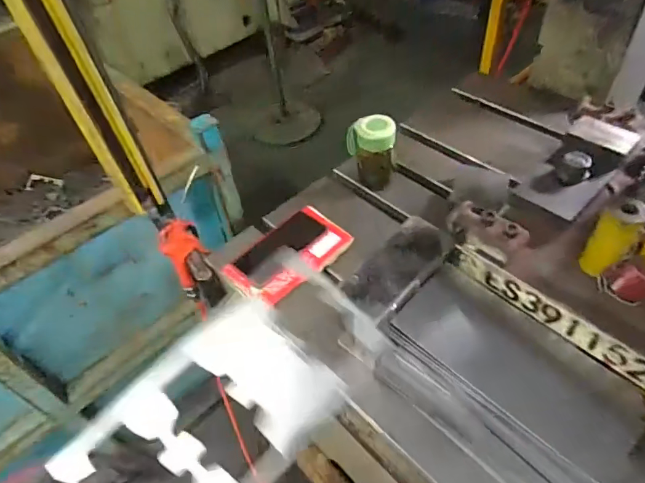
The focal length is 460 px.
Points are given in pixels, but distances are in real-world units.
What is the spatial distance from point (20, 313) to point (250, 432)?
2.655 ft

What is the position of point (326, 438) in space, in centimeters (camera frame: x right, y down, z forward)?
(1.1, 52.3, 121.7)

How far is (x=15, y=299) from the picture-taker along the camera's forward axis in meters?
0.923

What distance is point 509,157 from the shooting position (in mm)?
960

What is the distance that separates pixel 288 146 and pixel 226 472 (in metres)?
2.352

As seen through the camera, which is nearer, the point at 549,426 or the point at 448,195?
the point at 549,426

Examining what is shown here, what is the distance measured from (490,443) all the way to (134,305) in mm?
866

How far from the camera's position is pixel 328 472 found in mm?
1213

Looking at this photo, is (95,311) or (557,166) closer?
(557,166)

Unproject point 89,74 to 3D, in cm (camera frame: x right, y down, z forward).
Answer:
(-29.3, -21.1, 57.7)

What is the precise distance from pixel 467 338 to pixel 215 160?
2.253 feet

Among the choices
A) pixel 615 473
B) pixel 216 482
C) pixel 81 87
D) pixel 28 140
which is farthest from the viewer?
pixel 28 140

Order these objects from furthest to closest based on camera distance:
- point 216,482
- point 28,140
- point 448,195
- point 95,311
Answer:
point 28,140 > point 95,311 > point 448,195 > point 216,482

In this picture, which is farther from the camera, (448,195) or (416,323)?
(448,195)

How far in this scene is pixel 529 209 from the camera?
0.602 meters

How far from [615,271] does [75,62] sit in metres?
0.680

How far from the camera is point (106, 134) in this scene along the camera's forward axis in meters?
0.629

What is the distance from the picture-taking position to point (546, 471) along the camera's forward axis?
19.47 inches

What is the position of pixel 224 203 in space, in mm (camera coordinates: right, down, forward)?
(-234, -90, 1092)

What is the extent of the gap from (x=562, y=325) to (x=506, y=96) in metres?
0.914

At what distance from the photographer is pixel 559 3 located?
3.008 feet

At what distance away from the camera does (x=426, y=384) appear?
57.3 centimetres

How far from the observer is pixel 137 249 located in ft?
3.452
